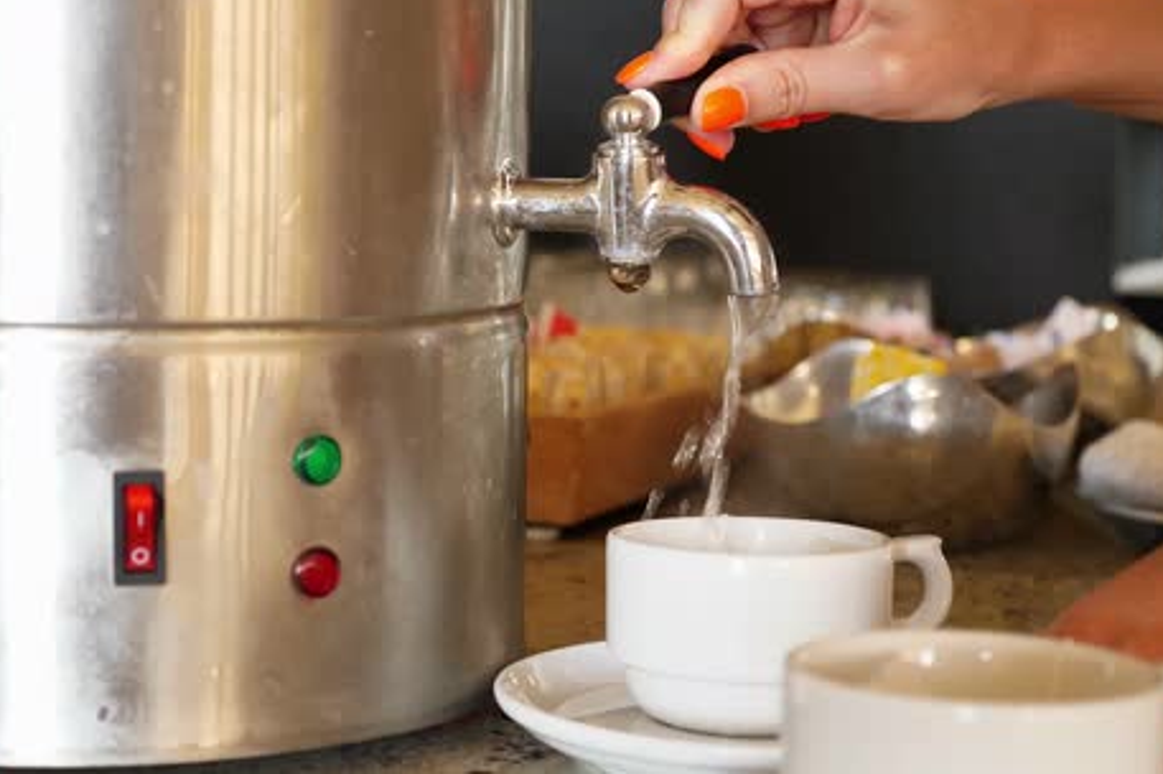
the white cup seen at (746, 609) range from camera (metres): 1.027
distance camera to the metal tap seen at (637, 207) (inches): 44.2
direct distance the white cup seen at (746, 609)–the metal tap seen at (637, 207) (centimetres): 16.1
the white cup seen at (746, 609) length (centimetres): 10.6
